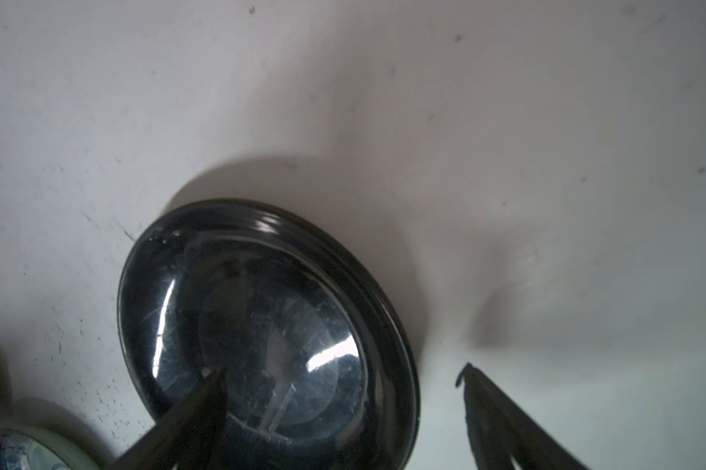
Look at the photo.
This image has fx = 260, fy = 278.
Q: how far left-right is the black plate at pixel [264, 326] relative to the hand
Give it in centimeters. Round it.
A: Left: 4 centimeters.
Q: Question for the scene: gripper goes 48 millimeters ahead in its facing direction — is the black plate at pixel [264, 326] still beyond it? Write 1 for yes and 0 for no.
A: 0
